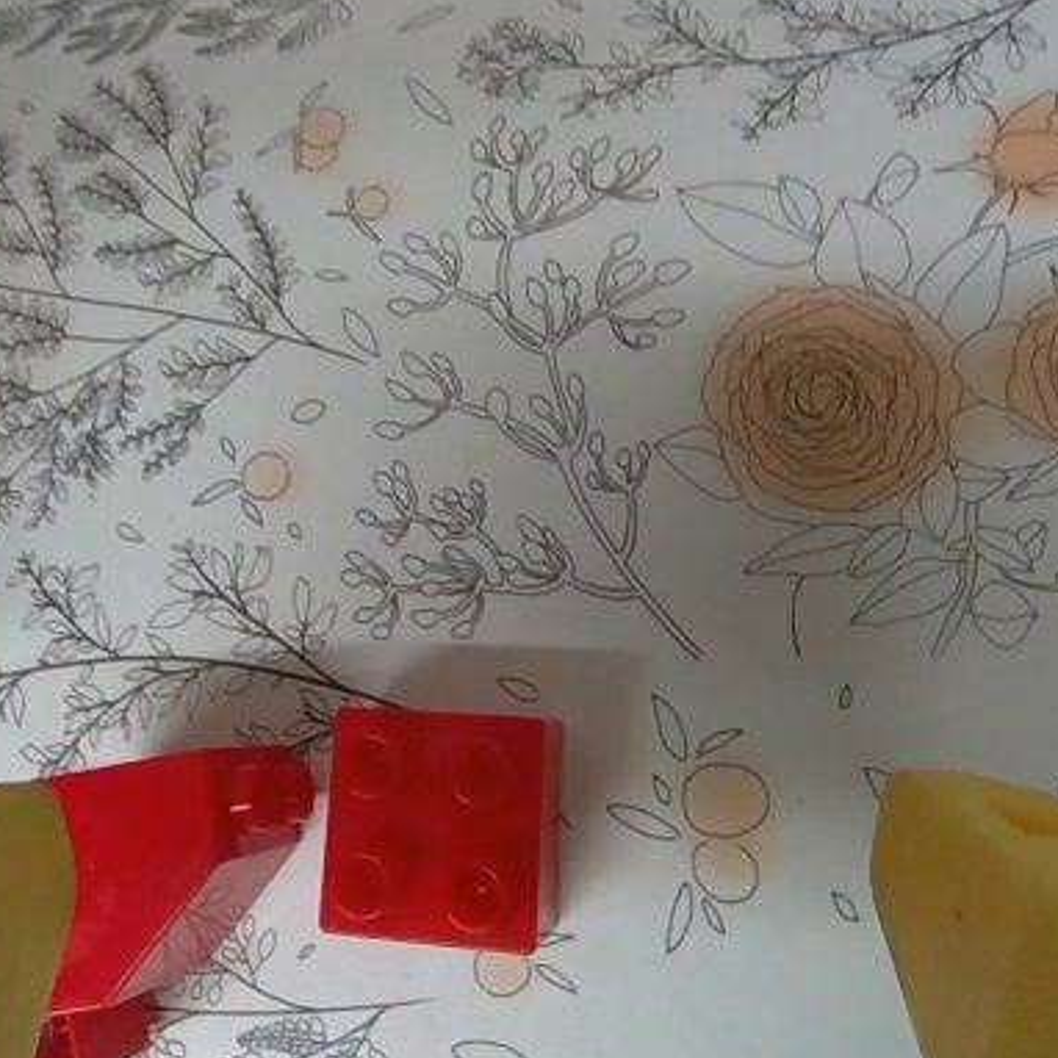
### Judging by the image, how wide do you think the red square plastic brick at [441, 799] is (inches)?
1.3

